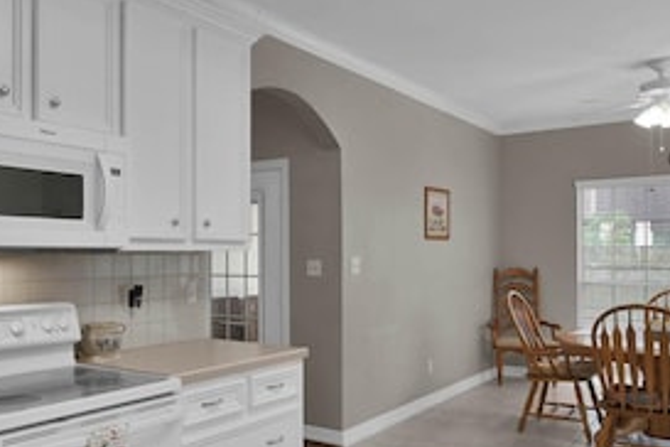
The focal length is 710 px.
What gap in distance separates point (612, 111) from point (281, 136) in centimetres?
362

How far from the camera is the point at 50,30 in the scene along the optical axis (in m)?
2.36

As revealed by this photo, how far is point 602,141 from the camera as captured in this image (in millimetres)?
7255

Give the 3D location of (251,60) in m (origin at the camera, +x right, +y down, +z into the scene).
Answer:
(-0.46, -0.86, 3.76)

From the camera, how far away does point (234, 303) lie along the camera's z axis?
200 inches

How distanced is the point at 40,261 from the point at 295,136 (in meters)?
2.48

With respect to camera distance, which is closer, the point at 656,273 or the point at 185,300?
the point at 185,300

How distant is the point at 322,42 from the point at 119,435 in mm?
2958

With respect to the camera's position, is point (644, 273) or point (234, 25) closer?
point (234, 25)

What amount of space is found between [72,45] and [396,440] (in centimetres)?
346

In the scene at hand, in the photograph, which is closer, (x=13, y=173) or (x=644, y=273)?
(x=13, y=173)

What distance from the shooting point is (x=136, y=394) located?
2.17 meters

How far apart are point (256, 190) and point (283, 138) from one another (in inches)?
16.4

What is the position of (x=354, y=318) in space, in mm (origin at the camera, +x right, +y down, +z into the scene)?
(101, 641, 4807)

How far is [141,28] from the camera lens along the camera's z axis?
274 centimetres

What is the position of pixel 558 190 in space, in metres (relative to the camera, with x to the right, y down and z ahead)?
(2.11, -0.31, 7.41)

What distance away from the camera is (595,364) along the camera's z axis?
4914 millimetres

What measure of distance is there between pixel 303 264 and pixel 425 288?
57.2 inches

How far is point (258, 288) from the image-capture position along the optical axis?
5002mm

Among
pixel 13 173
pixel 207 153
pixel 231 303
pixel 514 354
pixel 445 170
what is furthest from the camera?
pixel 514 354

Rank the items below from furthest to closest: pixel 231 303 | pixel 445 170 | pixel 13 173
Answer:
pixel 445 170
pixel 231 303
pixel 13 173

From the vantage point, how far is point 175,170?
291cm

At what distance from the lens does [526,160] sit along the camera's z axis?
7.59 m
